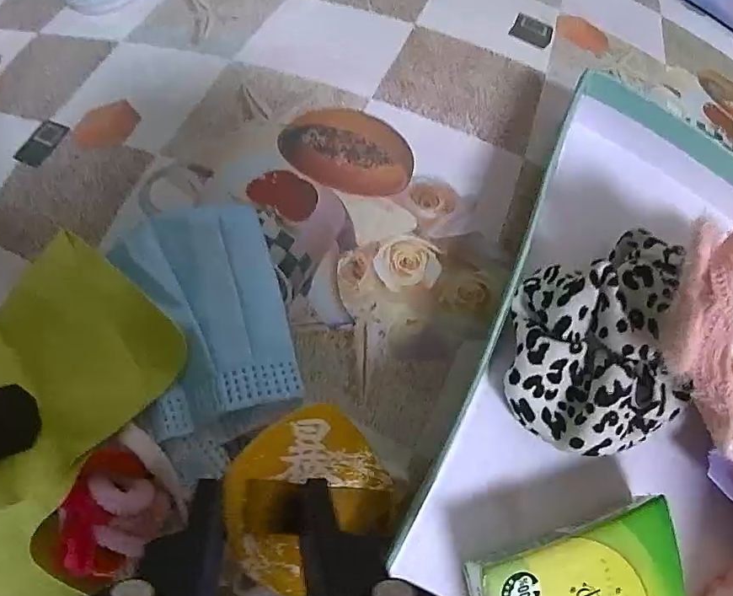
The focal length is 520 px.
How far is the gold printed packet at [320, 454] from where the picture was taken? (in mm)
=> About 128 millimeters.
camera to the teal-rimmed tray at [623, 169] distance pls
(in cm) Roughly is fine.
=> About 20 centimeters.
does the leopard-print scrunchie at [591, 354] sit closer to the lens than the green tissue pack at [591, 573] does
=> no
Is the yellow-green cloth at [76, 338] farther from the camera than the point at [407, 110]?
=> no
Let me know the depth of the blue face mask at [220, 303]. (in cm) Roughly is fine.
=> Looks like 15 centimeters.
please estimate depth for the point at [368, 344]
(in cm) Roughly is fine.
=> It's roughly 17 centimeters from the lens.
